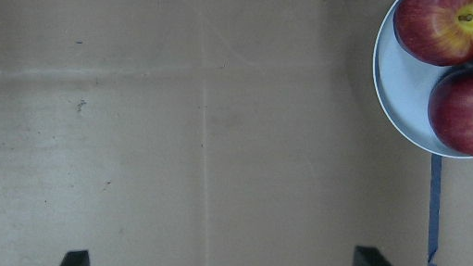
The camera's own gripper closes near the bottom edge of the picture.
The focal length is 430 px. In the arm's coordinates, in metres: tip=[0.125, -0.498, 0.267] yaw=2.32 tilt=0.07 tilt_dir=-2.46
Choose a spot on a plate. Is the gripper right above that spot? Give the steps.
Plate: at (405, 80)
Spot straight below the gripper: (200, 154)
Offset right in the image ~ 0.197 m
Offset up in the image ~ 0.068 m
Image right, in the arm's axes = (cos(yaw), sin(yaw)) = (cos(2.32), sin(2.32)) = (-0.681, 0.732)
Image up, in the arm's axes = (-sin(yaw), cos(yaw)) = (-0.732, -0.681)
Move = offset right * image right + offset up * image up = 0.197 * (-0.681, 0.732) + 0.068 * (-0.732, -0.681) = (-0.184, 0.098) m
Goal = tip + move = (0.125, -0.498) + (-0.184, 0.098) = (-0.059, -0.400) m
Distance to move = sqrt((-0.184)**2 + 0.098**2) = 0.208 m
Lined up (within 0.02 m)? 0.208 >= 0.02, so no
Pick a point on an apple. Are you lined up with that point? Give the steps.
Apple: at (437, 19)
Spot straight below the gripper: (200, 154)
Offset right in the image ~ 0.190 m
Offset up in the image ~ 0.114 m
Image right, in the arm's axes = (cos(yaw), sin(yaw)) = (cos(2.32), sin(2.32)) = (-0.681, 0.732)
Image up, in the arm's axes = (-sin(yaw), cos(yaw)) = (-0.732, -0.681)
Move = offset right * image right + offset up * image up = 0.190 * (-0.681, 0.732) + 0.114 * (-0.732, -0.681) = (-0.213, 0.061) m
Goal = tip + move = (0.125, -0.498) + (-0.213, 0.061) = (-0.088, -0.437) m
Distance to move = sqrt((-0.213)**2 + 0.061**2) = 0.222 m
Lined up (within 0.02 m)? 0.222 >= 0.02, so no
